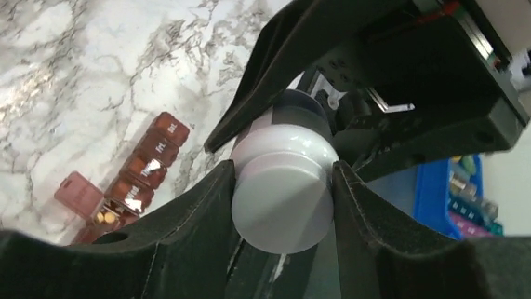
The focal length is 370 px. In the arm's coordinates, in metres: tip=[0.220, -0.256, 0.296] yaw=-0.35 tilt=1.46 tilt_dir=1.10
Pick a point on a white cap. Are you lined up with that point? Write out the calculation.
White cap: at (279, 171)
Spot straight below the gripper: (284, 169)
Offset right in the image: about -0.013 m
Offset up in the image: about -0.009 m
Image right, in the arm's axes = (cos(yaw), sin(yaw)) = (cos(-0.35), sin(-0.35)) = (0.939, -0.343)
Image up, in the arm's axes = (-sin(yaw), cos(yaw)) = (0.343, 0.939)
Move = offset right * image right + offset up * image up = -0.013 * (0.939, -0.343) + (-0.009) * (0.343, 0.939) = (-0.015, -0.004) m
New position = tip + move = (0.220, -0.256) + (-0.015, -0.004) = (0.205, -0.260) m
Length of the move = sqrt((-0.015)^2 + (-0.004)^2) = 0.016 m
Lined up (within 0.02 m)? 0.016 < 0.02, so yes
